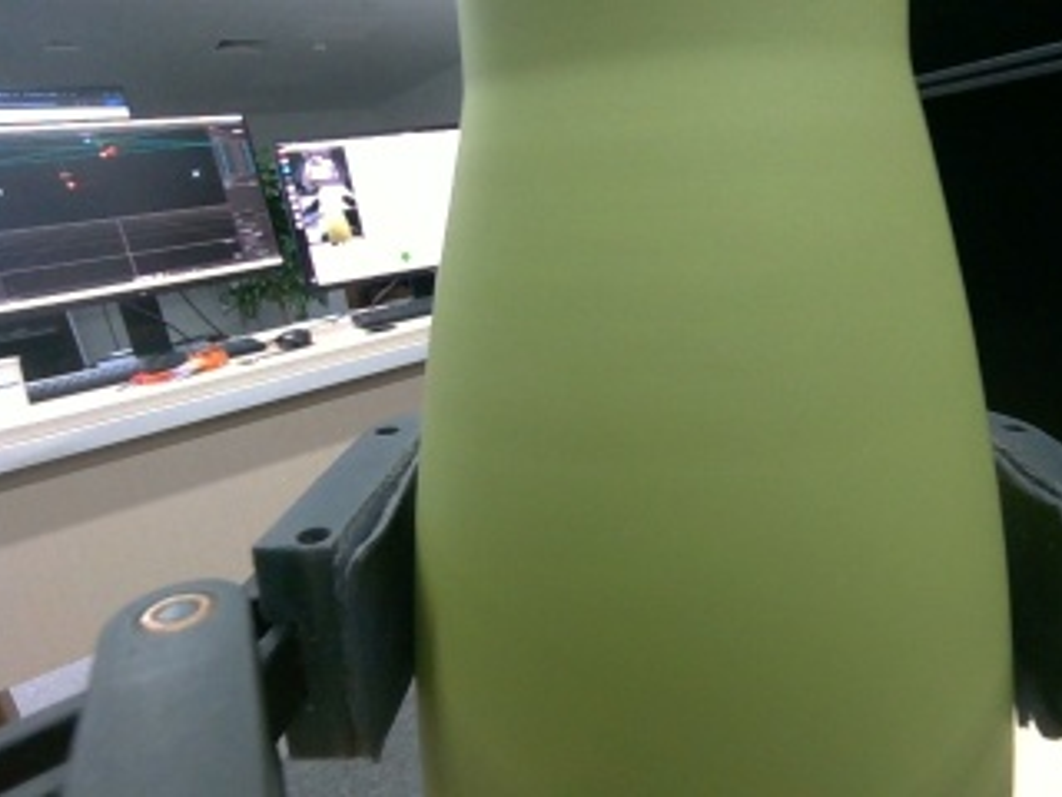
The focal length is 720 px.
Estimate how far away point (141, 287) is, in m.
1.54
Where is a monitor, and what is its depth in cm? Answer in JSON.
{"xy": [91, 210], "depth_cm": 146.5}
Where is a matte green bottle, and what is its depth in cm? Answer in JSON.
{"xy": [711, 592], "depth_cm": 6.1}
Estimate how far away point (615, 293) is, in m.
0.06
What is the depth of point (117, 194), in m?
1.49
